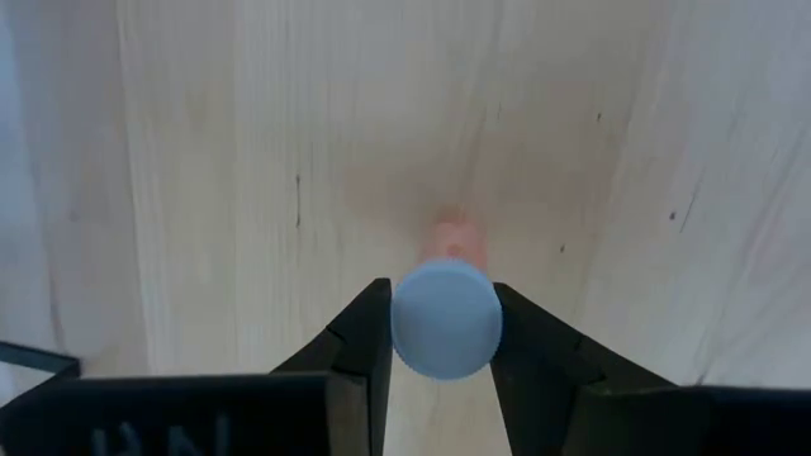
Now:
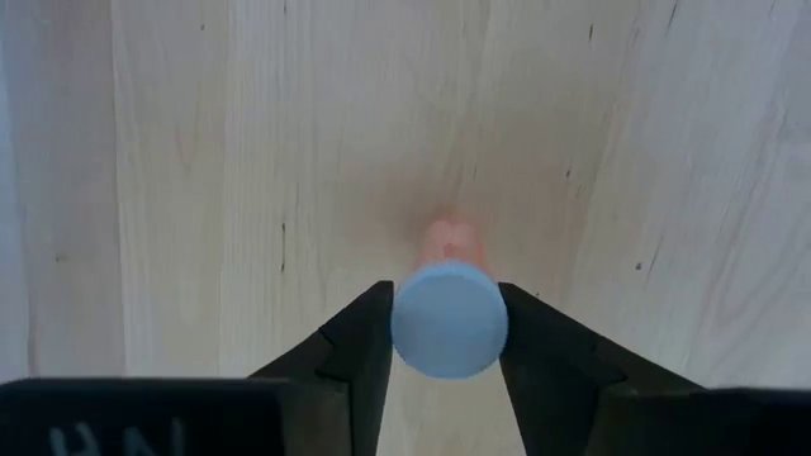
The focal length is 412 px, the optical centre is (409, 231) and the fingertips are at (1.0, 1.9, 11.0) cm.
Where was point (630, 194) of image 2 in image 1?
[666, 137]
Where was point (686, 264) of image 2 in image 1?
[725, 211]
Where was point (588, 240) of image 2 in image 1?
[619, 188]
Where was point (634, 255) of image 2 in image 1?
[667, 204]
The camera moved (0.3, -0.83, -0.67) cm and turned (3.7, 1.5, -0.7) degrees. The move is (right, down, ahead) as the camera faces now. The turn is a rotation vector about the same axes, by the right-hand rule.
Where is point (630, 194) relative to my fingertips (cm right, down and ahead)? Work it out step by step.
In image 1: (666, 137)
Lens distortion: small
Without the rotation = (666, 137) rotated by (-3.7, -1.5, 0.7) degrees = (649, 169)
Shift in y = 169 - 194 = -25 px
Pixels from centre = 169 - 231 = -62 px
Depth = (focal length * move down - pixels from centre * move ahead) / shift = (412 * (-0.83) - (-62) * (-0.67)) / (-25) = (-341.96 - 41.54) / (-25) = -383.5 / (-25) = 15.3 cm
Right of the camera = (x - centre x) * depth / focal length = (630 - 409) * 15.3 / 412 = 8.2 cm
Down from the camera = (y - centre y) * depth / focal length = (194 - 231) * 15.3 / 412 = -1.4 cm
Offset = (right, down, depth) - fingertips = (8.2, -1.4, 15.3) - (1.0, 1.9, 11.0) = (7.2, -3.3, 4.3) cm
Would the fingertips close on that exact spot? no
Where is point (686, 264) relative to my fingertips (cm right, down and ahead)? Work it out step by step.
In image 1: (725, 211)
Lens distortion: small
Without the rotation = (725, 211) rotated by (-3.7, -1.5, 0.7) degrees = (708, 241)
Shift in y = 241 - 264 = -23 px
Pixels from centre = 241 - 231 = 10 px
Depth = (focal length * move down - pixels from centre * move ahead) / shift = (412 * (-0.83) - 10 * (-0.67)) / (-23) = (-341.96 - (-6.7)) / (-23) = -335.26 / (-23) = 14.6 cm
Right of the camera = (x - centre x) * depth / focal length = (686 - 409) * 14.6 / 412 = 9.8 cm
Down from the camera = (y - centre y) * depth / focal length = (264 - 231) * 14.6 / 412 = 1.2 cm
Offset = (right, down, depth) - fingertips = (9.8, 1.2, 14.6) - (1.0, 1.9, 11.0) = (8.8, -0.7, 3.6) cm
Would the fingertips close on that exact spot? no
